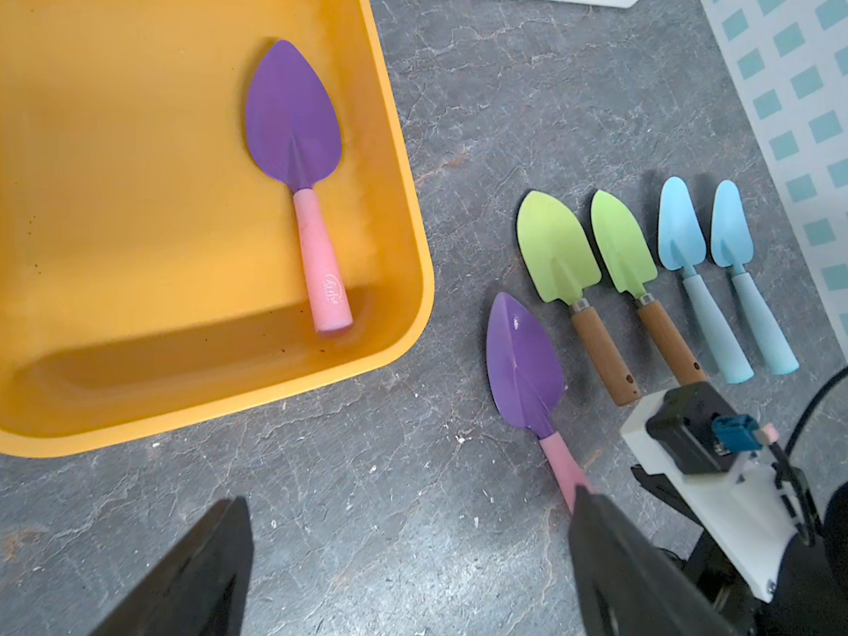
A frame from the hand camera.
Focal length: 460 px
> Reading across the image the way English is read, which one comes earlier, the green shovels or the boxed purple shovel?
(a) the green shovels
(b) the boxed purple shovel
b
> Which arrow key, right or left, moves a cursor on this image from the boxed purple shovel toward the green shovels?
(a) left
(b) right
b
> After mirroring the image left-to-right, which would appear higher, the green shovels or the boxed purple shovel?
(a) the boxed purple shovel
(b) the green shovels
a
